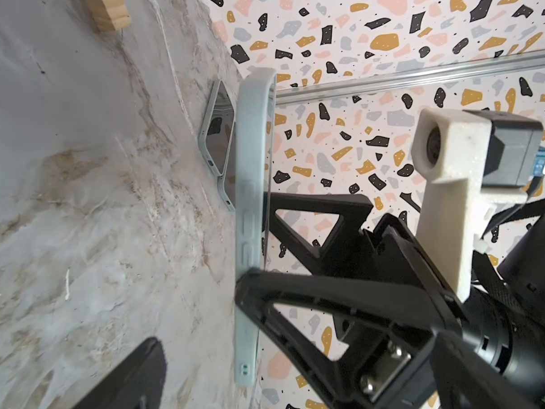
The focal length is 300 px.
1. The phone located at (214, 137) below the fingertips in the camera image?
no
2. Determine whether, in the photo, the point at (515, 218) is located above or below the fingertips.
above
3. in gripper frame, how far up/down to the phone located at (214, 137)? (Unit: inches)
down: 2.3
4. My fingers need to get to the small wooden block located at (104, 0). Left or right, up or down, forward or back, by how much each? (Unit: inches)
left: 6.0; up: 4.0; forward: 8.6
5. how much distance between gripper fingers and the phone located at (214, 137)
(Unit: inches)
15.7
